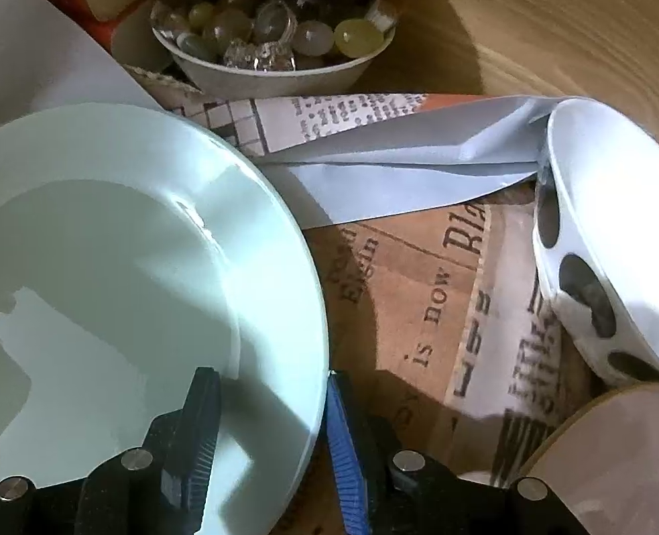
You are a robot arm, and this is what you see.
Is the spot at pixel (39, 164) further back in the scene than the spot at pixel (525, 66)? No.
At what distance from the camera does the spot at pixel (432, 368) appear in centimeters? 12.8cm.
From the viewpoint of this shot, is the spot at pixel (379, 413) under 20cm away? Yes.
